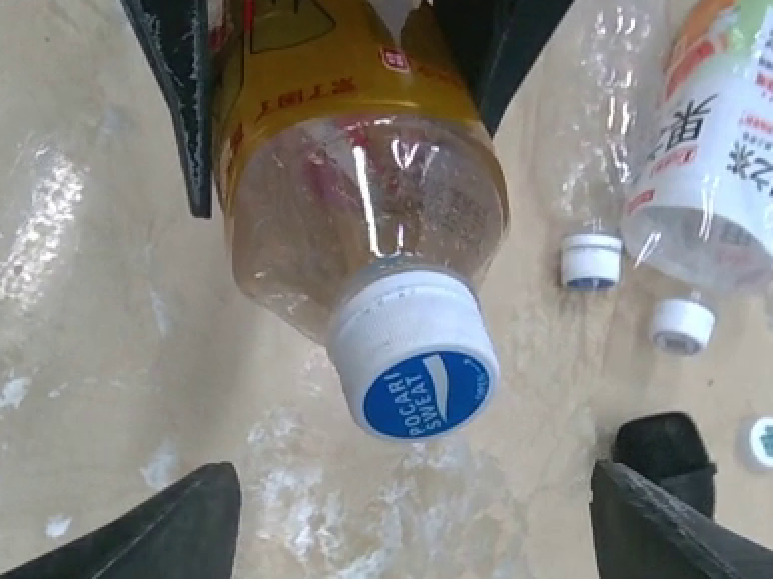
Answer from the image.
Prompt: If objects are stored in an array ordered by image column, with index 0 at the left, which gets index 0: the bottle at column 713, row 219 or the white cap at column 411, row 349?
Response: the white cap

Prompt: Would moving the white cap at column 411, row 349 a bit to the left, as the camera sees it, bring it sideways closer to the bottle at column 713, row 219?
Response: no

